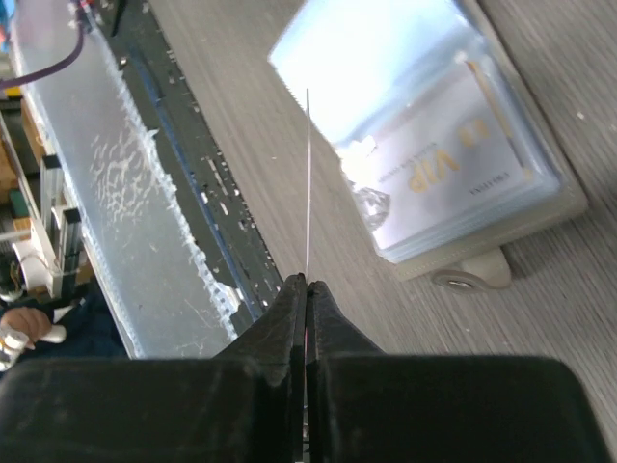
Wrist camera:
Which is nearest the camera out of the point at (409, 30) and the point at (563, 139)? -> The point at (563, 139).
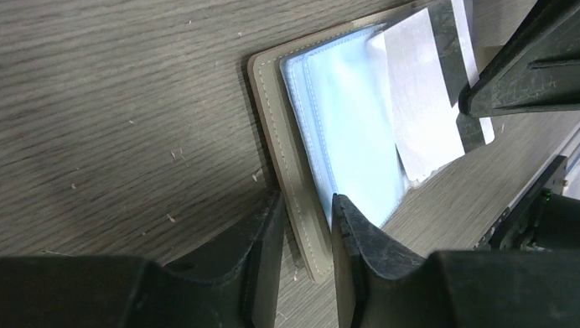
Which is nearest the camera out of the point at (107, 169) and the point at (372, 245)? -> The point at (372, 245).
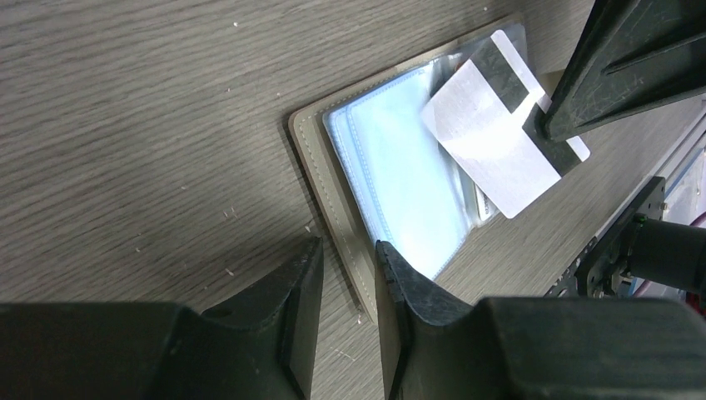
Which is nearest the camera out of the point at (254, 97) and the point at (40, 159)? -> The point at (40, 159).
